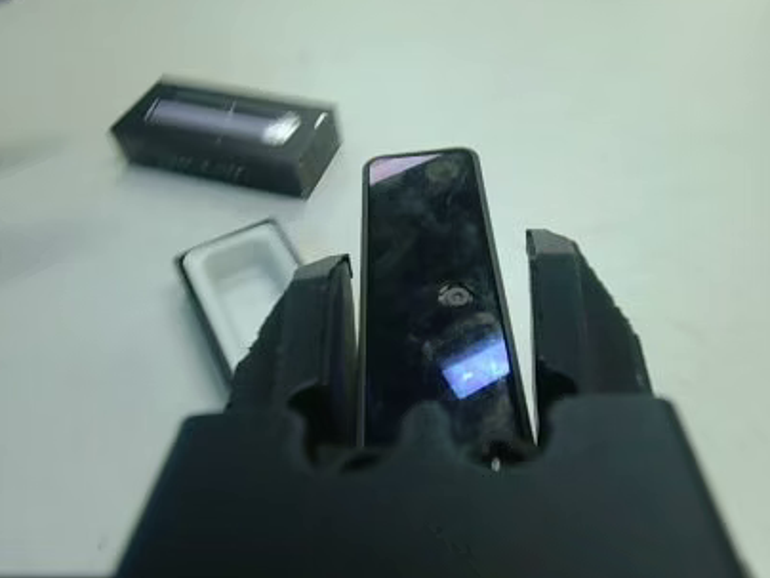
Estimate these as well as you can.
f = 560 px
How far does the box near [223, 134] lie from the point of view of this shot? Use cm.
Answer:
29.6 cm
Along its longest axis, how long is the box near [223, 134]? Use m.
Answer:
0.113 m
